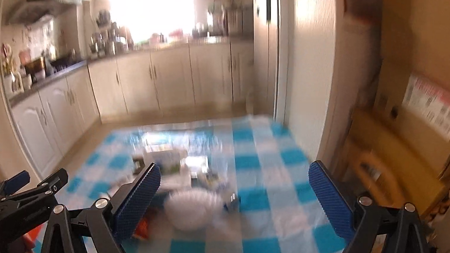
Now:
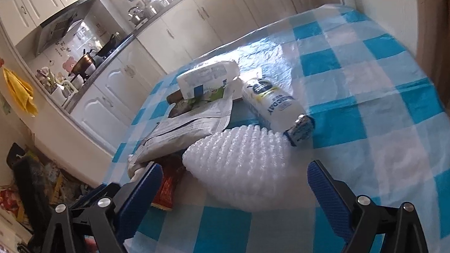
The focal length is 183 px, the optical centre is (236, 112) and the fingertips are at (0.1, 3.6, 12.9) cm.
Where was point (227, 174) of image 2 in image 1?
[190, 216]
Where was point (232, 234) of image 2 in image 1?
out of view
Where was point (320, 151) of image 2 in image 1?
[243, 214]
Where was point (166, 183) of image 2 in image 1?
[142, 220]
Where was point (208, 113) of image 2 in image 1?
[174, 182]
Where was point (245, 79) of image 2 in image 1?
[197, 165]
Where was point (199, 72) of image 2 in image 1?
[163, 152]
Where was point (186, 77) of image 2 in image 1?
[151, 152]
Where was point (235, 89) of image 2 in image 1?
[191, 171]
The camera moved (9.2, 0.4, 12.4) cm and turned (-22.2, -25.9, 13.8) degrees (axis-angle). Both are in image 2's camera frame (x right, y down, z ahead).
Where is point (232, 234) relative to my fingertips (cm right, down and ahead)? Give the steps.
Same point in image 1: out of view, so can't triangulate
Estimated depth ≈ 13.9 cm
Right of the camera ≈ -0.4 cm
Down from the camera ≈ 11.1 cm
From the fingertips = (right, down, depth) − fingertips = (-0.4, 11.1, 13.9) − (0.1, 3.6, 12.9) = (-0.5, 7.5, 1.0) cm
Is that point where the fingertips would close? no
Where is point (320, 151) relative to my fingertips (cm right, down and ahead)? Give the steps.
Same point in image 1: (243, 214)
Lens distortion: too large to triangulate
Estimated depth ≈ 15.6 cm
Right of the camera ≈ 7.9 cm
Down from the camera ≈ 3.6 cm
From the fingertips = (right, down, depth) − fingertips = (7.9, 3.6, 15.6) − (0.1, 3.6, 12.9) = (7.8, 0.0, 2.7) cm
Is that point where the fingertips would close? no
